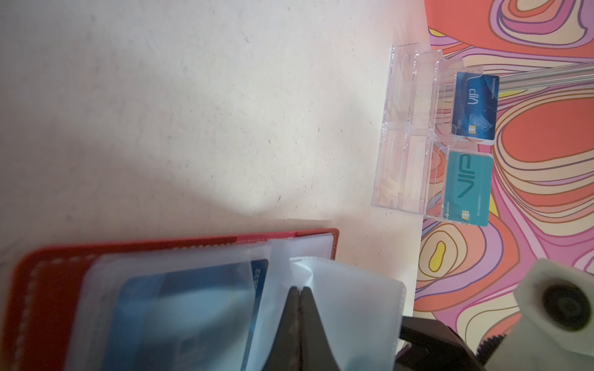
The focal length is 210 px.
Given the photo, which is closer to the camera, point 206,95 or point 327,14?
point 206,95

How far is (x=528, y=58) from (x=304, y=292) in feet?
2.737

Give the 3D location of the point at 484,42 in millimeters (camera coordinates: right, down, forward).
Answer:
(473, -331, 525)

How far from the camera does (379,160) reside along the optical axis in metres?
0.259

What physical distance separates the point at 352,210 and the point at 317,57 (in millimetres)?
131

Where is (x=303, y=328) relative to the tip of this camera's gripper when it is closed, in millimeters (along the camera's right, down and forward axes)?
(2, -5, -26)

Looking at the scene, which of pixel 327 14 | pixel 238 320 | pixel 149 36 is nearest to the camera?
pixel 149 36

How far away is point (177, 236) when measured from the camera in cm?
7.9

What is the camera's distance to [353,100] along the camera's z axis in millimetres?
189

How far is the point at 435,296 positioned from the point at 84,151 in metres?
0.831

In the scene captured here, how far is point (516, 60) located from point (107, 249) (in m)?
0.876

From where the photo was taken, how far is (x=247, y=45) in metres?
0.094

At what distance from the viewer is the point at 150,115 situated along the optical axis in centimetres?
6.8

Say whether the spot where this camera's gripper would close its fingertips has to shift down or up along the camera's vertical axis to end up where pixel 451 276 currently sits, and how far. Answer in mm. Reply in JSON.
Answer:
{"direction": "down", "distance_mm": 217}

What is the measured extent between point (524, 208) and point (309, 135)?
74.8 centimetres

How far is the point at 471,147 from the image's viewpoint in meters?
0.276

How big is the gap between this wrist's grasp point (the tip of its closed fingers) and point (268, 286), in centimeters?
1.7

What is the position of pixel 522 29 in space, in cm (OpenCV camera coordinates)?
(52.0, -33.1, 47.9)

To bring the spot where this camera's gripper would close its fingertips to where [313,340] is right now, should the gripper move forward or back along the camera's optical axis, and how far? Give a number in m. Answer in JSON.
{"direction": "back", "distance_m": 0.031}

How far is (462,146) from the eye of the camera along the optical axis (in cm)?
27.7

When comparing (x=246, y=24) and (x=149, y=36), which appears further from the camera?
(x=246, y=24)

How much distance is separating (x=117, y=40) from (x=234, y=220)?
0.071 metres

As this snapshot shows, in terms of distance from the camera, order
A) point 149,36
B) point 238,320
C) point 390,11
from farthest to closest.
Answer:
point 390,11
point 238,320
point 149,36

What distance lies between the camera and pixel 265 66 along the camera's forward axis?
103mm

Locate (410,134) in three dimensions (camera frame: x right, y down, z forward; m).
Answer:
(0.146, -0.059, 0.270)

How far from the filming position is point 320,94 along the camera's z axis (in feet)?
0.475

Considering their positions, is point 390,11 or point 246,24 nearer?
point 246,24
